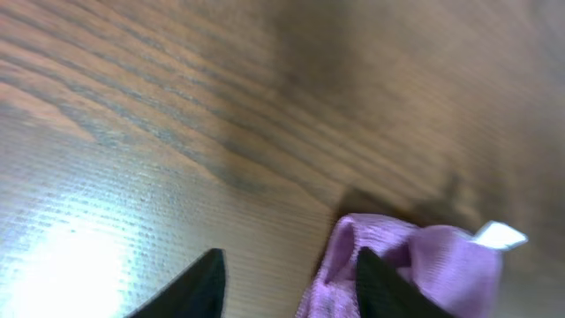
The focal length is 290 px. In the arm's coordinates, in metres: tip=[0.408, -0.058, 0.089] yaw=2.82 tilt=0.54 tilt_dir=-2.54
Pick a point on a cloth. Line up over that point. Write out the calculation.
Cloth: at (448, 265)
Going straight down, the gripper lands at: (232, 205)
Offset right in the picture ≈ 0.127 m
Offset up in the picture ≈ -0.036 m
Picture right, in the arm's axes = (cos(yaw), sin(yaw)) = (cos(2.82), sin(2.82)) = (-0.949, 0.316)
Picture up, in the arm's axes = (-sin(yaw), cos(yaw)) = (-0.316, -0.949)
Move = offset right × picture right + offset up × picture up = 0.127 × (-0.949, 0.316) + (-0.036) × (-0.316, -0.949) = (-0.109, 0.074) m
Goal = tip + move = (0.408, -0.058) + (-0.109, 0.074) = (0.299, 0.016) m
Length of the move = √((-0.109)² + 0.074²) = 0.132 m
Lined up already (within 0.02 m)? 0.132 ≥ 0.02, so no
